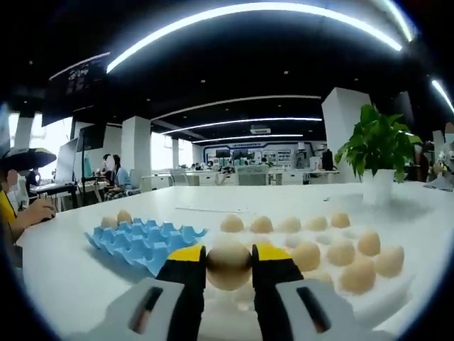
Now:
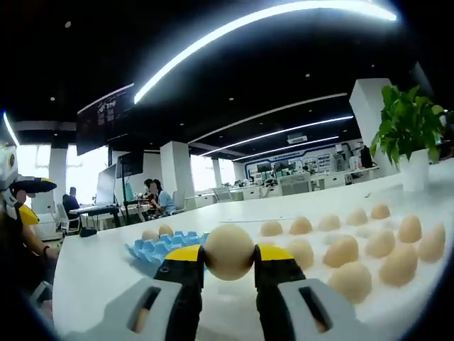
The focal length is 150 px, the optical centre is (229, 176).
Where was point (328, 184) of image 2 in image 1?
[285, 179]
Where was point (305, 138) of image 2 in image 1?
[268, 130]
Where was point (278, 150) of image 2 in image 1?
[239, 138]
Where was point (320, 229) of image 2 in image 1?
[281, 230]
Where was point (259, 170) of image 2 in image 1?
[217, 156]
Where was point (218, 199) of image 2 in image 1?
[173, 181]
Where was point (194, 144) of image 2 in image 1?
[157, 122]
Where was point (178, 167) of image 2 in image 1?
[138, 144]
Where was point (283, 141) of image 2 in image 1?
[246, 129]
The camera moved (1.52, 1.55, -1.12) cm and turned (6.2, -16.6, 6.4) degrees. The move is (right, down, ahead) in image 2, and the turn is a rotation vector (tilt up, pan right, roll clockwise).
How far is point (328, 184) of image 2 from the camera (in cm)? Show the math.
Match in image 1: (285, 179)
Lens distortion: too large to triangulate
Estimated depth ≈ 211.8 cm
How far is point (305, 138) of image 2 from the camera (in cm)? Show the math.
Match in image 1: (268, 130)
Lens distortion: too large to triangulate
Estimated depth ≈ 452.2 cm
